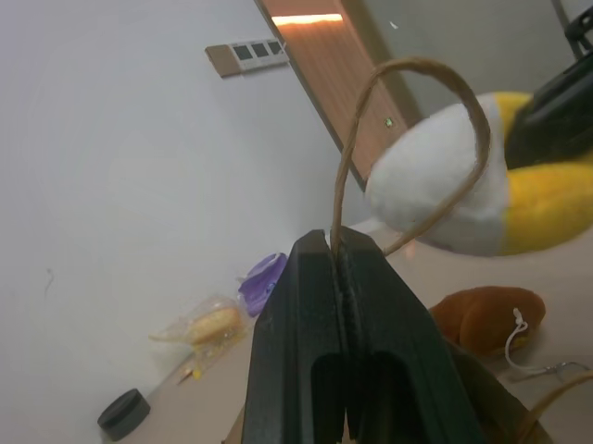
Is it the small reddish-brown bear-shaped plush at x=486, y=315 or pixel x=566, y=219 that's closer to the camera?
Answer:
pixel x=566, y=219
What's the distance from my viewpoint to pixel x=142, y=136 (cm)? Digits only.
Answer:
80.0
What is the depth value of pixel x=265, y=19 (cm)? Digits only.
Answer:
122.6
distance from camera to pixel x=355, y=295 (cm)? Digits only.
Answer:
6.6
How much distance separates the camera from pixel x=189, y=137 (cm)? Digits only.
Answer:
86.7
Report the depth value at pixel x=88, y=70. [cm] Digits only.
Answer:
77.8
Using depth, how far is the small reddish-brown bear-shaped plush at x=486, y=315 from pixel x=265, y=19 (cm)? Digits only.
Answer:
123.0
